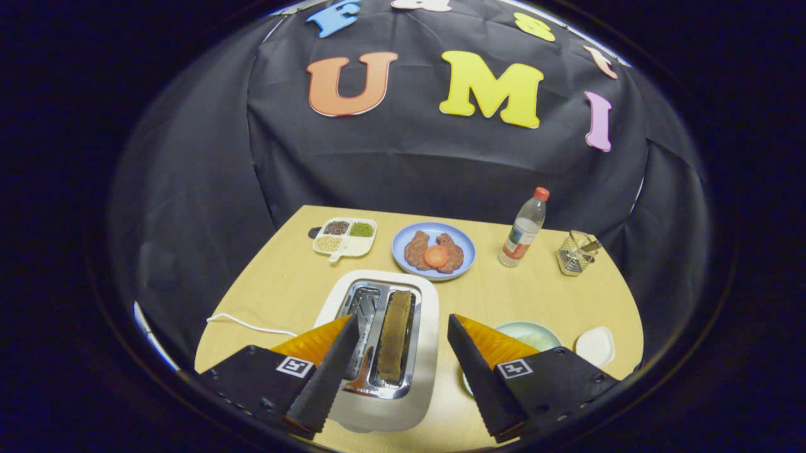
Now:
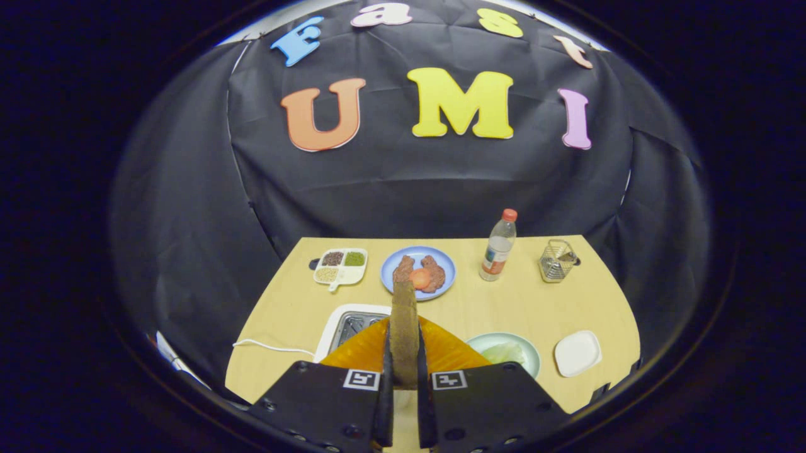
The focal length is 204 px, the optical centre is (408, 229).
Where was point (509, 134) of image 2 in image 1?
[535, 125]
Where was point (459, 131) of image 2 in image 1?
[487, 113]
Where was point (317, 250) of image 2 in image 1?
[319, 218]
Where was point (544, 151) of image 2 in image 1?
[566, 147]
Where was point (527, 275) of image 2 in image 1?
[546, 266]
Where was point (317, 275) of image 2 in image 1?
[316, 244]
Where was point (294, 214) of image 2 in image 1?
[299, 180]
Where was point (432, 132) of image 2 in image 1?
[459, 110]
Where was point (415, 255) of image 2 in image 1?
[430, 232]
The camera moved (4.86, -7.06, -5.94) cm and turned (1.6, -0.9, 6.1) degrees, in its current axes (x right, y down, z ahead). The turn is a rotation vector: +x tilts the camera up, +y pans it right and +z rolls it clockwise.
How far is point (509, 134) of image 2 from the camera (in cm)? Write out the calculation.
Same point in image 1: (535, 125)
Lens distortion: too large to triangulate
Depth by eye ≈ 57.8 cm
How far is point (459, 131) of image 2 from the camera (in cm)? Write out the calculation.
Same point in image 1: (487, 113)
Lens distortion: too large to triangulate
Depth by eye ≈ 59.3 cm
